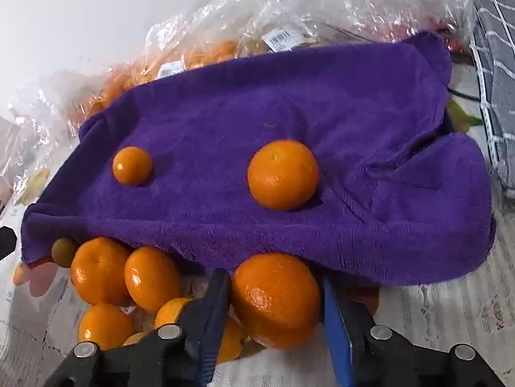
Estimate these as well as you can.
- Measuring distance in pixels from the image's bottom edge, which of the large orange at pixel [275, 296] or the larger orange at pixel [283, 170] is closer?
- the large orange
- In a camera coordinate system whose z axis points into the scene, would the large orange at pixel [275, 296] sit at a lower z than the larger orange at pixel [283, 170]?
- yes
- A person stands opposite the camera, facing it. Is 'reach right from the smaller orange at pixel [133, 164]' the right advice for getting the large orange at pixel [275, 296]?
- no
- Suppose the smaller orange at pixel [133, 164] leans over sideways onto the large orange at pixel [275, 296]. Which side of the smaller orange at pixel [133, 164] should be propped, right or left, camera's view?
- right
